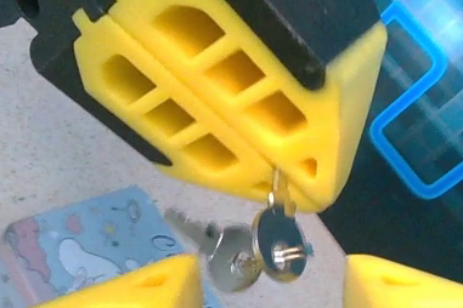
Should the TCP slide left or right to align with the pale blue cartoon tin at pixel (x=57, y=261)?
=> left
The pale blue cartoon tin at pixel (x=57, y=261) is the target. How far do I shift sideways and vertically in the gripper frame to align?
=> left 5.6 inches and down 6.5 inches
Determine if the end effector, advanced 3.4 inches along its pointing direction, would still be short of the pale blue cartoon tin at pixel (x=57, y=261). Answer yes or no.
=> yes
